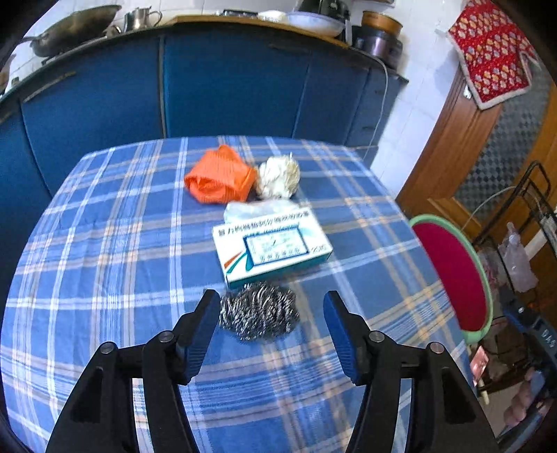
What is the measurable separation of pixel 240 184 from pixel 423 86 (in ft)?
4.263

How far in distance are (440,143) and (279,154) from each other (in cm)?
106.4

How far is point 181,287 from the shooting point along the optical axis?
0.560 ft

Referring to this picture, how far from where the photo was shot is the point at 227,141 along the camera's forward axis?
34.2 cm

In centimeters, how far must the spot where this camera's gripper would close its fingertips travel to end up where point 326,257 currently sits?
6.6

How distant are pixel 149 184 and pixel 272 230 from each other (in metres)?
0.192

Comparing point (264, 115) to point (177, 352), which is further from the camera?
point (264, 115)

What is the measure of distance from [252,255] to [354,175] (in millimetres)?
254

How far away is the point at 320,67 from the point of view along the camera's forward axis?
1.841 ft

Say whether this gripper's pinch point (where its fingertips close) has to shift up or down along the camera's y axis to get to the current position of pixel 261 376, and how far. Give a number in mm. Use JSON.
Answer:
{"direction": "down", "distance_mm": 67}

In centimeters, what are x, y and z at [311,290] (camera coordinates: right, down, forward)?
(3.3, 4.6, 18.7)

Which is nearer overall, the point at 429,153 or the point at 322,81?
the point at 322,81

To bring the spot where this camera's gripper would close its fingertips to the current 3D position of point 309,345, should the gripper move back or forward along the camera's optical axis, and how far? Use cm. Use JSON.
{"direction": "forward", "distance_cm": 2.4}

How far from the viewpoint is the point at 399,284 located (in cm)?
20.1

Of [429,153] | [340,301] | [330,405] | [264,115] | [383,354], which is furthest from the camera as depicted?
[429,153]

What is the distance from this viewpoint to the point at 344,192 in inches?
11.44

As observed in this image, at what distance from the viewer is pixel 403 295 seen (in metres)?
0.193

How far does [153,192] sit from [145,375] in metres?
0.241

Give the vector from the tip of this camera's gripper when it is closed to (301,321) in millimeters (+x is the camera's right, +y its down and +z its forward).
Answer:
(24, 34, 37)

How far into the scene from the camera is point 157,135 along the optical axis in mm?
463

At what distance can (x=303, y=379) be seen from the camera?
0.136 metres

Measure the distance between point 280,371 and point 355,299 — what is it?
0.313ft

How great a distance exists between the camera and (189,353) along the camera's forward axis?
6.8 centimetres

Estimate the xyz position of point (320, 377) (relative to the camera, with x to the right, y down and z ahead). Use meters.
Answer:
(0.036, 0.107, 0.137)

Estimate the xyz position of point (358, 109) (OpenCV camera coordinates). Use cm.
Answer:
(40.6, -61.6, 83.8)

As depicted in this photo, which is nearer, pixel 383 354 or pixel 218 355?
pixel 383 354

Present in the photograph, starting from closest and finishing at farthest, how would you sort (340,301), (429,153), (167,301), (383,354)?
(383,354)
(340,301)
(167,301)
(429,153)
